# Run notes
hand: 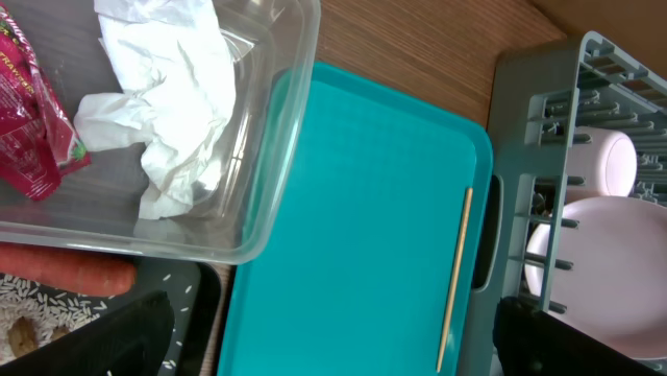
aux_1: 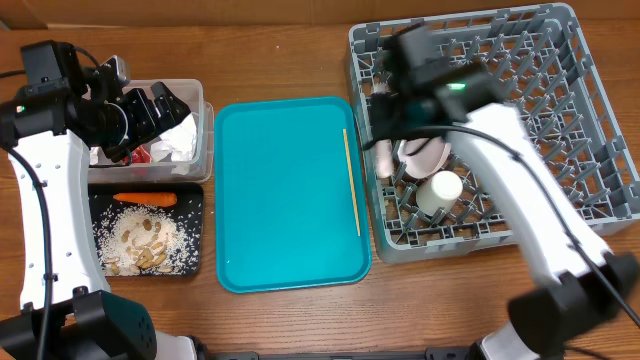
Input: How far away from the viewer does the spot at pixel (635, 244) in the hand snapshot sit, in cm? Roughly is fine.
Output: 40 cm
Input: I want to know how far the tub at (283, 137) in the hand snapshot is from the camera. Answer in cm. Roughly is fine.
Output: 22 cm
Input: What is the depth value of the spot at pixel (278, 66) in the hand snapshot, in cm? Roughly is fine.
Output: 30 cm
